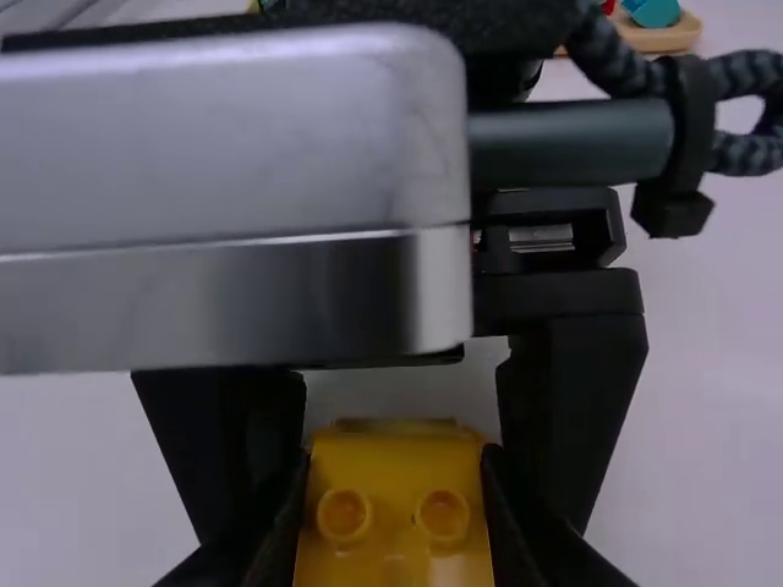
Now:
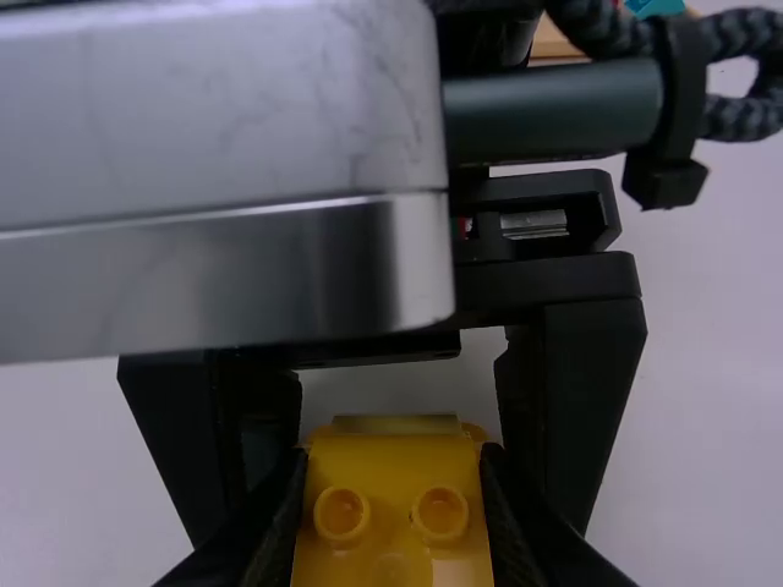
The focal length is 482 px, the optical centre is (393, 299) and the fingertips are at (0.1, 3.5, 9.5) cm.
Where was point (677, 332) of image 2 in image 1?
[675, 339]
